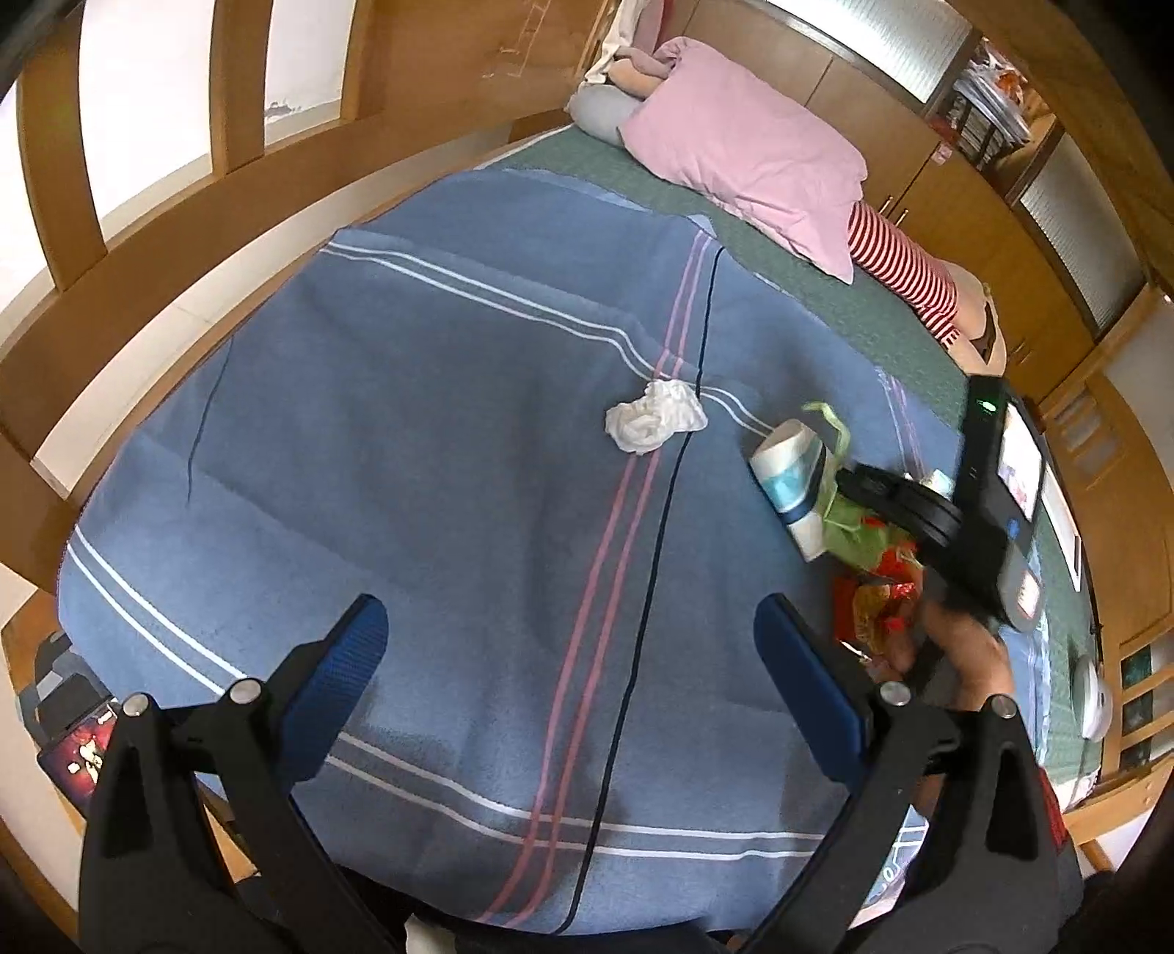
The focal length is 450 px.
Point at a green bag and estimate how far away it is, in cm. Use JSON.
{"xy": [855, 525], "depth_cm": 26.1}
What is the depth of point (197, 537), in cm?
17.5
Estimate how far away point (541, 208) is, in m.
0.427
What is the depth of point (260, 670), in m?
0.159
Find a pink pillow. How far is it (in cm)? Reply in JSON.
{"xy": [749, 166], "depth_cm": 59.1}
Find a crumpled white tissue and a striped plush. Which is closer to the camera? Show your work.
Crumpled white tissue: at (655, 417), depth ~ 26.8 cm
Striped plush: at (910, 276), depth ~ 75.2 cm
Compare the depths: 26.8 < 75.2
Closer to the camera: crumpled white tissue
